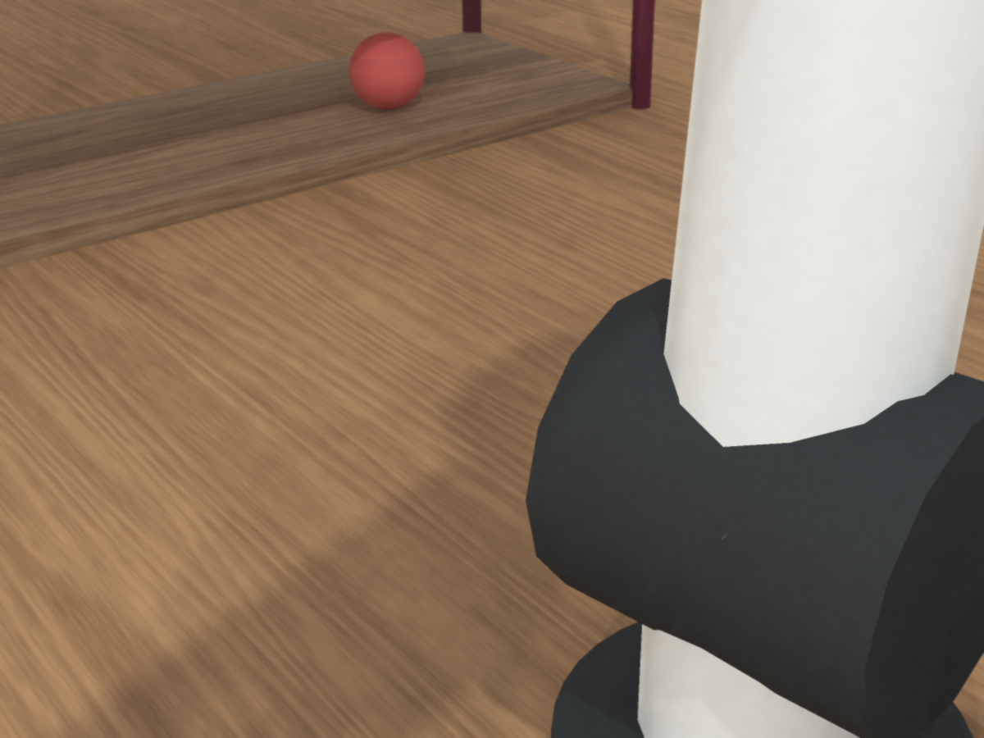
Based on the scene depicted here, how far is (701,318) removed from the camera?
1.201 ft

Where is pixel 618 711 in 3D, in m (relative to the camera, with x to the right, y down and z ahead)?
(0.040, 0.109, 0.454)

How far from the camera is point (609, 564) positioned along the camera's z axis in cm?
39.7

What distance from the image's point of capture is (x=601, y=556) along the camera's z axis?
39.8 cm

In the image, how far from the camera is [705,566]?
37.0 centimetres

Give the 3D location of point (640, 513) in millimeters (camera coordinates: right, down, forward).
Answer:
(40, 39, 382)

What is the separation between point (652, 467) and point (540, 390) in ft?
1.11

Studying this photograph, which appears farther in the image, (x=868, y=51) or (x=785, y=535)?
(x=785, y=535)

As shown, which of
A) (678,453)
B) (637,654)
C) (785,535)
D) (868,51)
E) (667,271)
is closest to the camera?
(868,51)

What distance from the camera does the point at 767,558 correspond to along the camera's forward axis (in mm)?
357

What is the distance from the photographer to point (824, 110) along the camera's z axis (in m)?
0.33

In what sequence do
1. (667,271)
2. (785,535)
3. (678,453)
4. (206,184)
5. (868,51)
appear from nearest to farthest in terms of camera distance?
(868,51), (785,535), (678,453), (667,271), (206,184)

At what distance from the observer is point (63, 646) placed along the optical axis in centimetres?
54.1

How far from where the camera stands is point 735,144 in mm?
344

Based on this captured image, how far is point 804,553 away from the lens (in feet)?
1.15

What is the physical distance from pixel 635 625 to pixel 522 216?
0.47 meters

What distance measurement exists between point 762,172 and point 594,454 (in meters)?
0.09

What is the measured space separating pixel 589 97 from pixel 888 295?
0.78 metres

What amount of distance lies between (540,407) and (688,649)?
30.5cm

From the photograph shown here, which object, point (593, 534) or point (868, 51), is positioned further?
point (593, 534)

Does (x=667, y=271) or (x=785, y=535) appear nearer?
(x=785, y=535)

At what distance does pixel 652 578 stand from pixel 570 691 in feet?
0.30

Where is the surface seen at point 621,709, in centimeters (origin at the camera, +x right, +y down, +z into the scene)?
(4.1, 10.9, 45.5)
